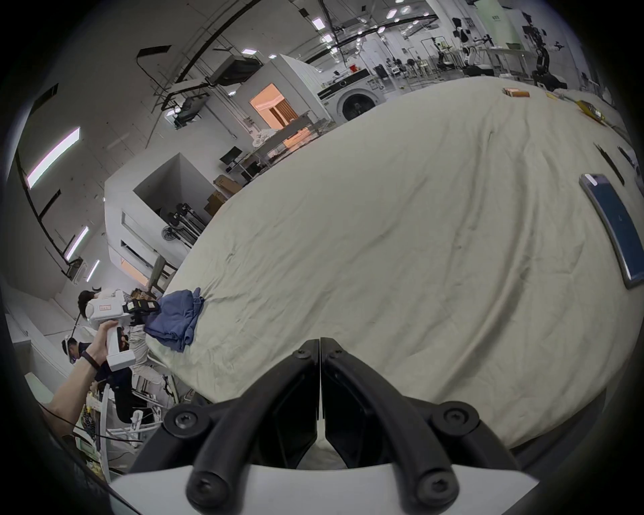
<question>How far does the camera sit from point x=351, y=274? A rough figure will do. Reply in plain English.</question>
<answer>Roughly 9 inches from the viewpoint.</answer>
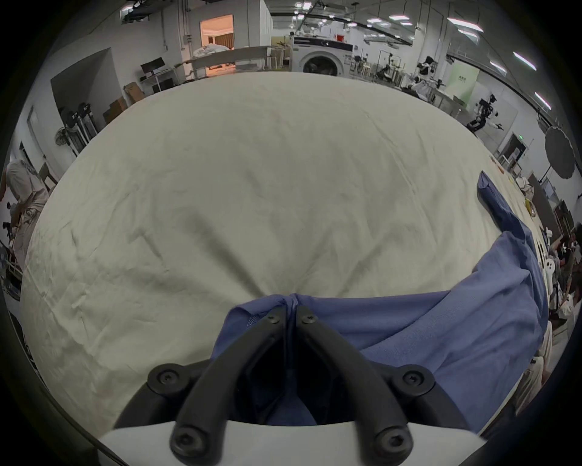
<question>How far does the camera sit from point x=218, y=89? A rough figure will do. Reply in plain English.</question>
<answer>Roughly 14 inches from the viewpoint.</answer>
